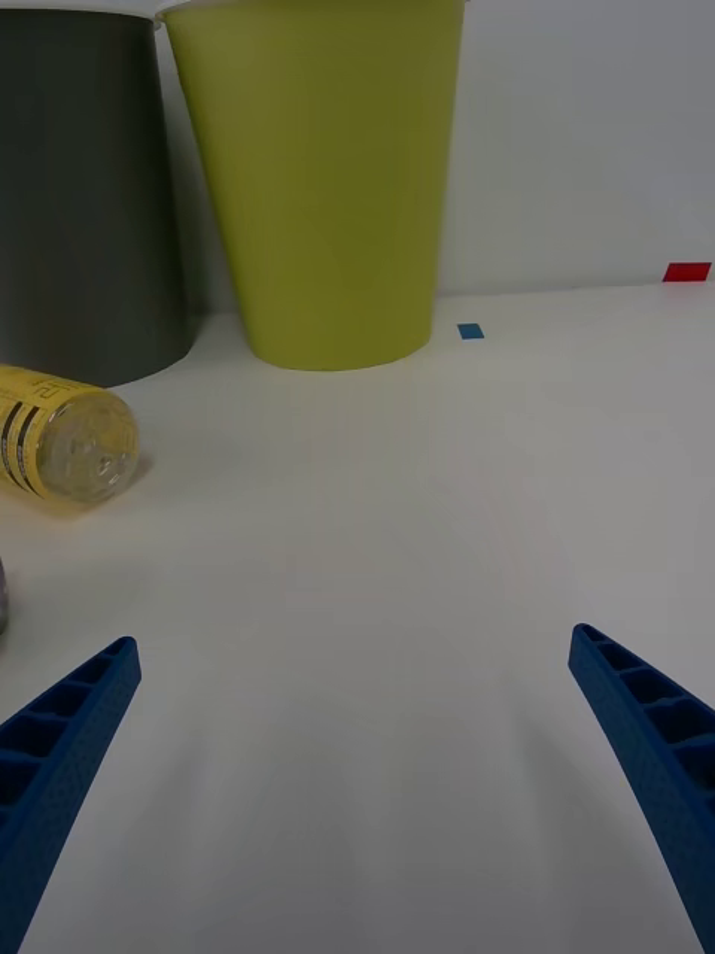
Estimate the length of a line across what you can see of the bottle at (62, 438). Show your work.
Physical span ~ 5.8 cm
Endpoints: (49, 498), (75, 383)
Span in pixels = sqrt((75 - 49)**2 + (498 - 383)**2) = 118 px
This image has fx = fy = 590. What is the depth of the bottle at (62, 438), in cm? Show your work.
Depth = focal length * physical span / span in pixels = 590 * 5.8 / 118 = 29.0 cm
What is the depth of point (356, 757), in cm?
18.7
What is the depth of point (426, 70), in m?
0.349
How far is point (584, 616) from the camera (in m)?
0.231
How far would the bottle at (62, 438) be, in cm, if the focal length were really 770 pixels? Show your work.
Depth = focal length * physical span / span in pixels = 770 * 5.8 / 118 = 37.8 cm
